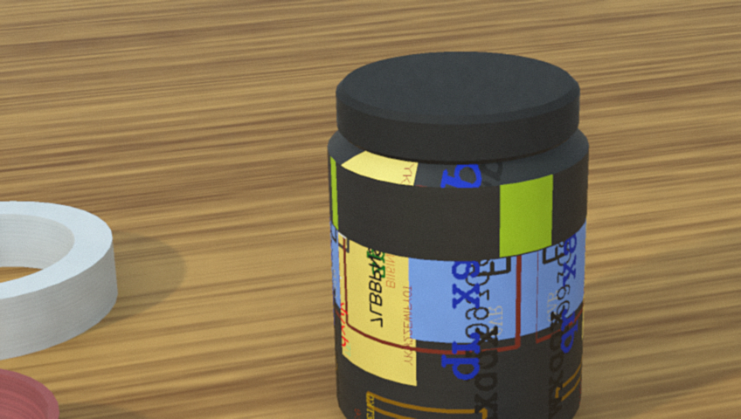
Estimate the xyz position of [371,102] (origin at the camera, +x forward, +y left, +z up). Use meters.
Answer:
(0.420, 0.000, 0.032)

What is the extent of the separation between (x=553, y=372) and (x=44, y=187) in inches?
13.30

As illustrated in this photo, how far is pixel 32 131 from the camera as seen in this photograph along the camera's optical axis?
778mm

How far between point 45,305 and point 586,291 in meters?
0.209

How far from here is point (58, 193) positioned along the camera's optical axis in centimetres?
68.6

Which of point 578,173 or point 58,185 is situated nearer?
point 578,173

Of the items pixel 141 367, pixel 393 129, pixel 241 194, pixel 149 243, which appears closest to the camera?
pixel 393 129

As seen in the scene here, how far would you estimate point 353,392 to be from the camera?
0.453 m

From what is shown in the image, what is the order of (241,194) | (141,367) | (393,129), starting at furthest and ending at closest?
(241,194) > (141,367) > (393,129)

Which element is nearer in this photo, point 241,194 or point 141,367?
point 141,367

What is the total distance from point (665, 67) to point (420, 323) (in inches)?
19.07

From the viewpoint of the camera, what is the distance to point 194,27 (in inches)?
39.03

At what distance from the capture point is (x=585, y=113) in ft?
2.567

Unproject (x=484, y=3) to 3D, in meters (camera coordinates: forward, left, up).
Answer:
(1.036, -0.083, 0.150)

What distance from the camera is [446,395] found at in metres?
0.433

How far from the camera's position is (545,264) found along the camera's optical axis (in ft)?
1.397

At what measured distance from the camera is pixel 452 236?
0.414 m

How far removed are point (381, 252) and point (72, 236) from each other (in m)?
0.195

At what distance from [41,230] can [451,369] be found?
23.3cm

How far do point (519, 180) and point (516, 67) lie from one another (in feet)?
0.179

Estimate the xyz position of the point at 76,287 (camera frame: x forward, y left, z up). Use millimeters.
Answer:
(534, 110, -29)

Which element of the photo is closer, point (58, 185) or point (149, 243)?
point (149, 243)

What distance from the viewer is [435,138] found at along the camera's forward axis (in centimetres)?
40.7
